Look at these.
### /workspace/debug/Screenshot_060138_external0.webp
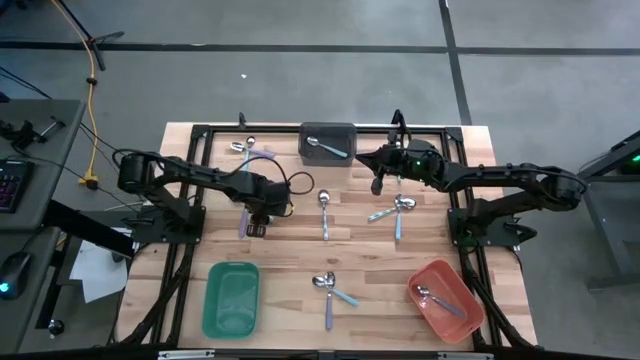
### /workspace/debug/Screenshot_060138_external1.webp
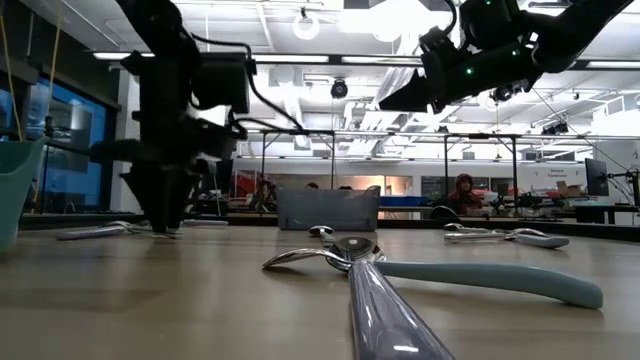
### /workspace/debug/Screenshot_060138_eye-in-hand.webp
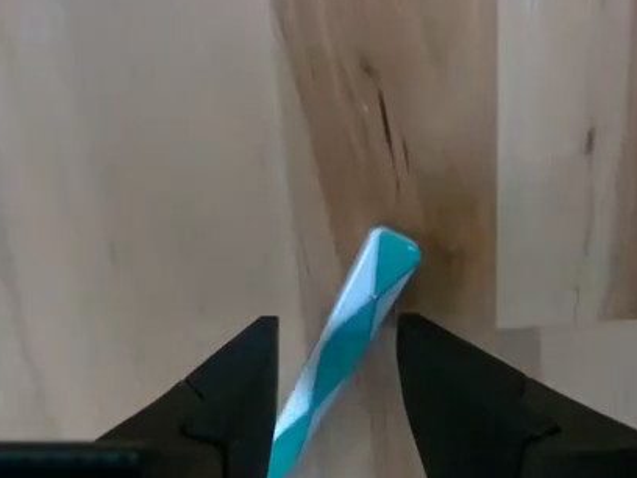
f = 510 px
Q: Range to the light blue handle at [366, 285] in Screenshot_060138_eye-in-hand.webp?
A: about 9.8 cm
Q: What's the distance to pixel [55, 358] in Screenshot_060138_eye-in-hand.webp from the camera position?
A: about 11.5 cm
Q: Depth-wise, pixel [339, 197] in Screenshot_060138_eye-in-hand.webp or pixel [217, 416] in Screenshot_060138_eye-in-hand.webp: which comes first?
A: pixel [217, 416] in Screenshot_060138_eye-in-hand.webp
